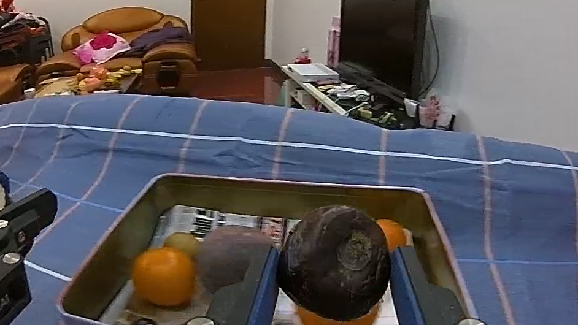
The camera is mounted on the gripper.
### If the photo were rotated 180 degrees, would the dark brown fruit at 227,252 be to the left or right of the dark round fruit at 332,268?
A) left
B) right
B)

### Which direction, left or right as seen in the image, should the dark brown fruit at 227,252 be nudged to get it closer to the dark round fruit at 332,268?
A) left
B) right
B)

